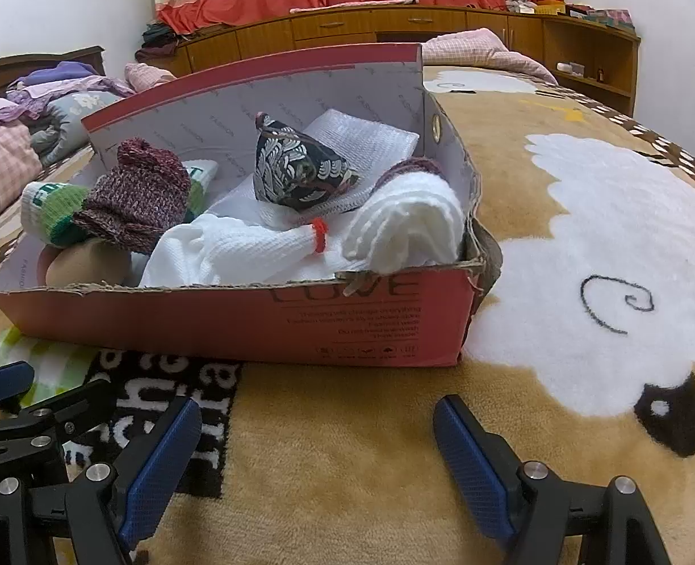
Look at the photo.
depth of the spot at pixel x=449, y=449: 9.5 cm
the spot at pixel x=368, y=63 z-depth: 18.8 cm
the spot at pixel x=162, y=375 range from camera: 13.5 cm
the spot at pixel x=54, y=425 depth: 8.4 cm
the spot at pixel x=24, y=269 depth: 17.0 cm
distance camera to the spot at pixel x=451, y=561: 7.7 cm
